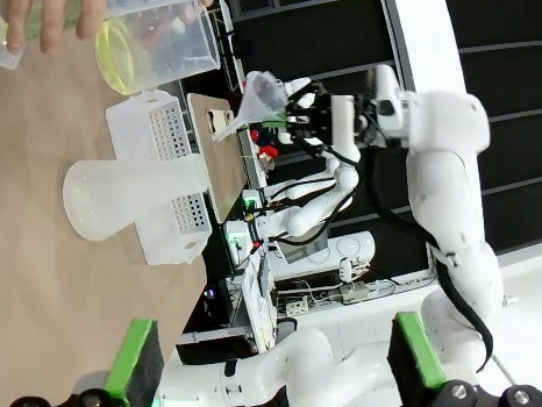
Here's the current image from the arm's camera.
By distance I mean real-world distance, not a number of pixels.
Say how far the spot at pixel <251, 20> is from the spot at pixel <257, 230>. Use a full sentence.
The distance of the spot at pixel <251, 20> from the spot at pixel <257, 230> is about 277cm.
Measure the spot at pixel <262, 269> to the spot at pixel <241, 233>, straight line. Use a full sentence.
Taking depth into account, the spot at pixel <262, 269> and the spot at pixel <241, 233> are 56cm apart.
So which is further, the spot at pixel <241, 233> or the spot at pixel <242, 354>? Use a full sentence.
Comparing the spot at pixel <241, 233> with the spot at pixel <242, 354>, the object at greater depth is the spot at pixel <242, 354>.
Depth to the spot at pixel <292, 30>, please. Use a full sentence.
From the lens, the spot at pixel <292, 30> is about 405cm away.
